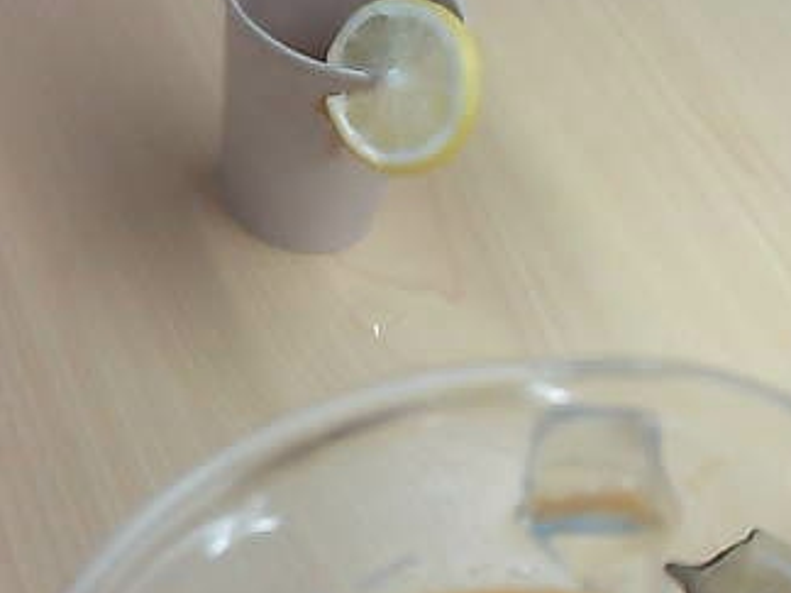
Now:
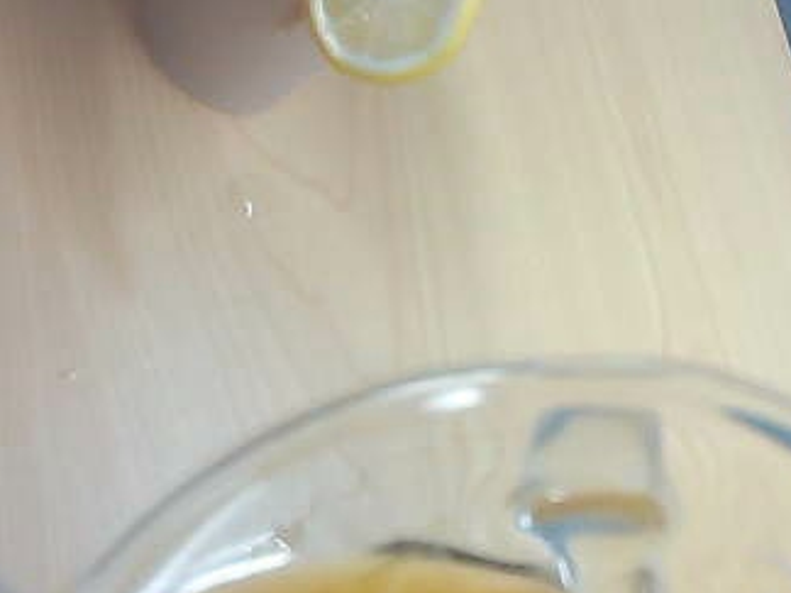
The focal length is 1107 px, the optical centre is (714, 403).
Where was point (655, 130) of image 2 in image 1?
[729, 109]
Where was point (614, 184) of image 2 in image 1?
[704, 176]
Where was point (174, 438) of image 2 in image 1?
[370, 552]
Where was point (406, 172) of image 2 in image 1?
[502, 241]
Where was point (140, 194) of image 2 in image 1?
[274, 350]
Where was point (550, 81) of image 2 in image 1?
[611, 105]
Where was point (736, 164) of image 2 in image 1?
out of view
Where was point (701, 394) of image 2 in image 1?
out of view
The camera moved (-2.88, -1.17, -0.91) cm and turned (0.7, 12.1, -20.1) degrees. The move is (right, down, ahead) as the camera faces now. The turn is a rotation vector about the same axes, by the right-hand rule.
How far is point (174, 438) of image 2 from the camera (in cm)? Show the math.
In image 1: (370, 552)
Lens distortion: small
With the camera's turn undone = (370, 552) rotated by (-0.7, -12.1, 20.1) degrees = (58, 397)
Parallax in x = 58 - 174 = -116 px
Pixels from centre = 58 - 714 = -656 px
Depth = (focal length * move right - pixels from centre * move ahead) / parallax = (1107 * (-2.88) - (-656) * (-0.91)) / (-116) = (-3188.16 - 596.96) / (-116) = -3785.12 / (-116) = 32.6 cm
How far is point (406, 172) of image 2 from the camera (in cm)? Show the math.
In image 1: (502, 241)
Lens distortion: small
With the camera's turn undone = (502, 241) rotated by (-0.7, -12.1, 20.1) degrees = (324, 137)
Parallax in x = 324 - 406 = -82 px
Pixels from centre = 324 - 714 = -390 px
Depth = (focal length * move right - pixels from centre * move ahead) / parallax = (1107 * (-2.88) - (-390) * (-0.91)) / (-82) = (-3188.16 - 354.9) / (-82) = -3543.06 / (-82) = 43.2 cm
